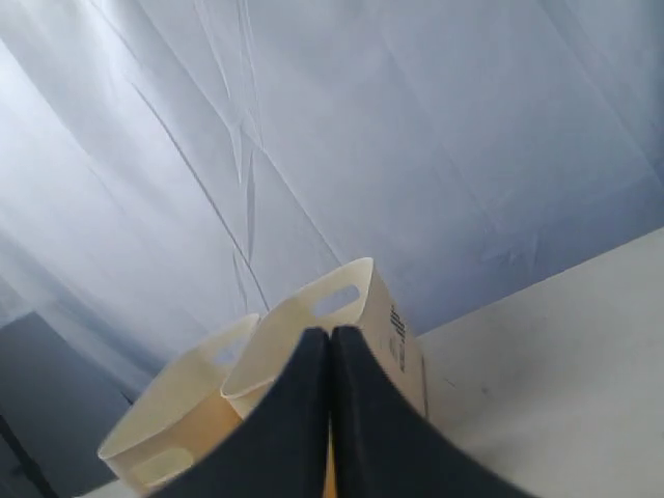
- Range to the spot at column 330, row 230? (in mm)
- Roughly 840 mm from the viewpoint.
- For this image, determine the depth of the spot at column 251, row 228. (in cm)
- 86.9 cm from the camera.
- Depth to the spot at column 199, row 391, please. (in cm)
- Around 75.8 cm.
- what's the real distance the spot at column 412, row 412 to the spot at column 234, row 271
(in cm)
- My estimate is 84.8 cm.
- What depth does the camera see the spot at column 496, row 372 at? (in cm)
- Roughly 54.1 cm.
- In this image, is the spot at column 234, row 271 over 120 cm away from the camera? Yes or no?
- No.
